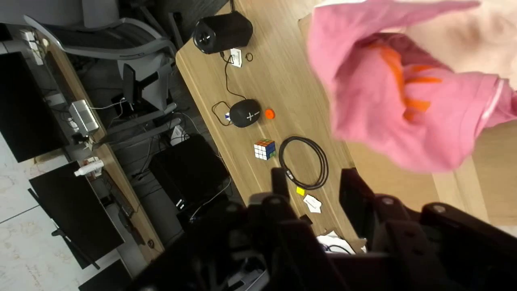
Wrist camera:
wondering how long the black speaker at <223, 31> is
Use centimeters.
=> 20cm
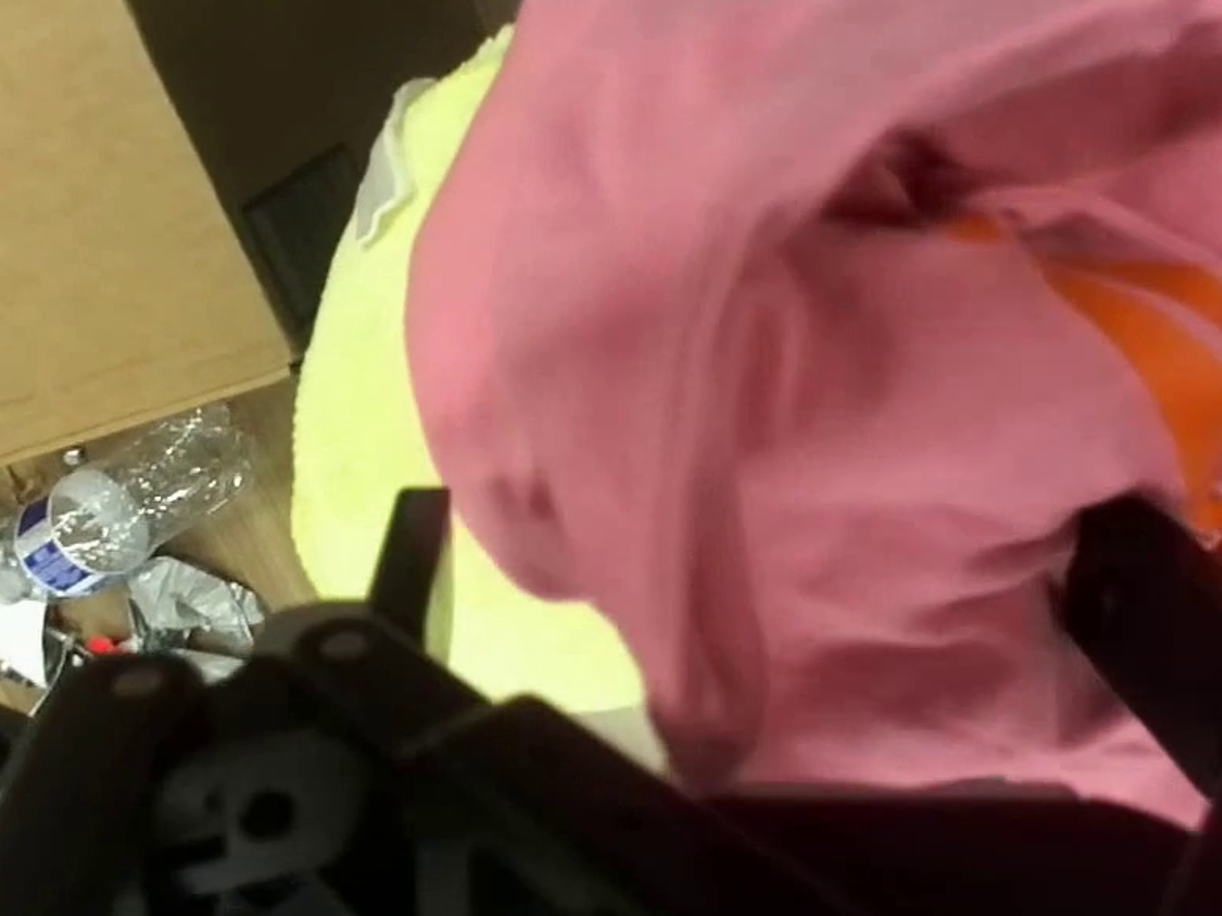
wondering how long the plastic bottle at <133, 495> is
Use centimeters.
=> 15cm
